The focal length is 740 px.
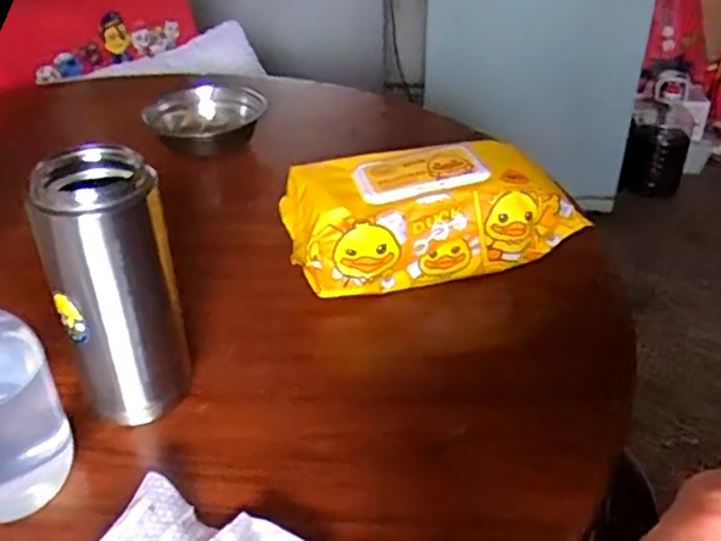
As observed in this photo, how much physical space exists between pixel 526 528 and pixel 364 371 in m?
0.146

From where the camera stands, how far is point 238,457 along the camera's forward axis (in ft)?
1.377

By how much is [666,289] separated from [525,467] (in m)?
1.379

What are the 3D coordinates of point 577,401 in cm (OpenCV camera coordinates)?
(13.4, 8.1, 45.4)

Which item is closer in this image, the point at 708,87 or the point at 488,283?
the point at 488,283

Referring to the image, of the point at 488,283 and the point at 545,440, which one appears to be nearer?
the point at 545,440

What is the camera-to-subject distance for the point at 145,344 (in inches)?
16.74

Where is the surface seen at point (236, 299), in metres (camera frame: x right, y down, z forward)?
(-0.090, 0.021, 0.538)

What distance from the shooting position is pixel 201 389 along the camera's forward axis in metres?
0.462

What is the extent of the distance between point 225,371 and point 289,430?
0.070m

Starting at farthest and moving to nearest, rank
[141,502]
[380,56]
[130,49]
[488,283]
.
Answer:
[380,56] → [130,49] → [488,283] → [141,502]

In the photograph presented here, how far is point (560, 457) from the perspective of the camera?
0.416m

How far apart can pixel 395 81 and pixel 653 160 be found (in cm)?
81.0

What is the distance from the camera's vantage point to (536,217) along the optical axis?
21.10 inches

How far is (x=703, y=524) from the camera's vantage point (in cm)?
20.4

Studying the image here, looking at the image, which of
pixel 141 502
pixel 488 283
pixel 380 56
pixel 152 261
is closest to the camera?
pixel 141 502

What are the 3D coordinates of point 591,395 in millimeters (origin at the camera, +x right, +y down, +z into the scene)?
(144, 78, 459)

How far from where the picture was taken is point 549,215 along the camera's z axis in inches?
21.58

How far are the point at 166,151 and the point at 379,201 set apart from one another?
0.294 metres

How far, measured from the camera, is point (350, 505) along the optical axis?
0.387 metres

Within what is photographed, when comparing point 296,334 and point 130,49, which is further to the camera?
point 130,49

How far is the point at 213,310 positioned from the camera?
524 millimetres

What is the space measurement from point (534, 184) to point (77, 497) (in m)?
0.368
